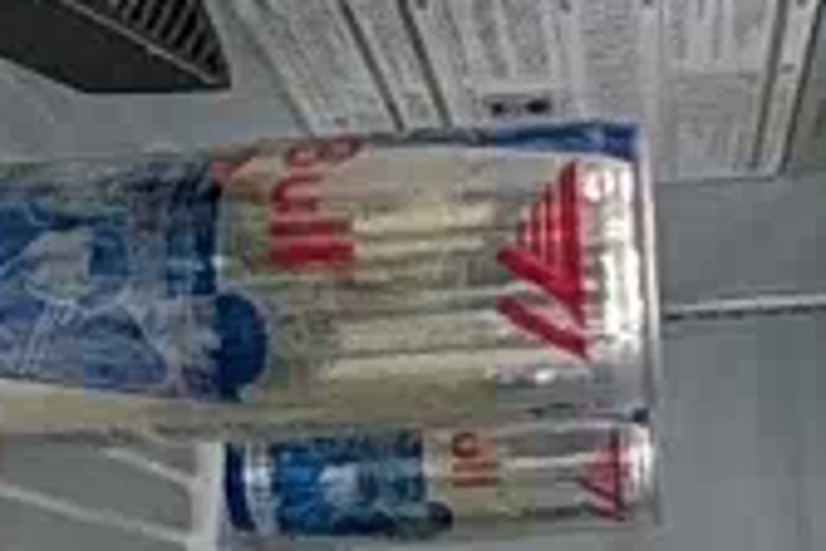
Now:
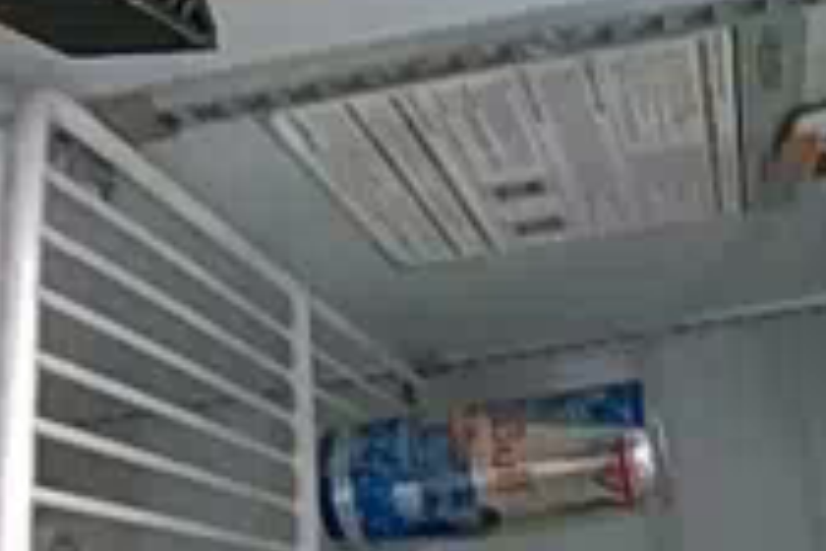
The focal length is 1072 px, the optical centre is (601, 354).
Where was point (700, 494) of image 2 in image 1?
[673, 512]
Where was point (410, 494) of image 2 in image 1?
[343, 479]
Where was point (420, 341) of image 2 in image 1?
hidden
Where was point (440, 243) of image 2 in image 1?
hidden
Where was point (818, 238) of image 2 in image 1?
out of view
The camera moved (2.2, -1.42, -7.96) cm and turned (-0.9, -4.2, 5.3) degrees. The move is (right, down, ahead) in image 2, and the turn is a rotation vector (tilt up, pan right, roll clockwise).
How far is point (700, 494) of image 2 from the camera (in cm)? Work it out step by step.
Same point in image 1: (673, 512)
Lens distortion: small
Corrected for the turn = (673, 512) rotated by (0.9, 4.2, -5.3) degrees = (766, 485)
Disparity in x = 766 - 700 = 66 px
Pixels from centre = 766 - 601 = 165 px
Depth = (focal length * move right - pixels from centre * move ahead) / disparity = (1072 * 2.2 - 165 * (-7.96)) / 66 = (2358.4 - (-1313.4)) / 66 = 3671.8 / 66 = 55.6 cm
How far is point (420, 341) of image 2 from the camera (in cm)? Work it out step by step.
Same point in image 1: hidden, so can't triangulate
Depth by eye ≈ 52.8 cm
